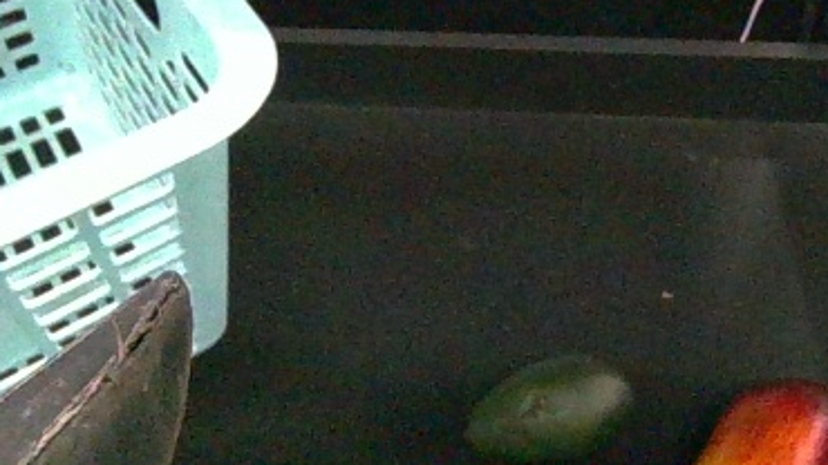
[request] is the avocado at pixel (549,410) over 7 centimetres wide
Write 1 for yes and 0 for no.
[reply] 0
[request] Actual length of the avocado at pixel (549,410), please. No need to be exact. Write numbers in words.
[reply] Nine centimetres
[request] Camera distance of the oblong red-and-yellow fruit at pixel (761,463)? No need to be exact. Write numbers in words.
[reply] Forty-seven centimetres
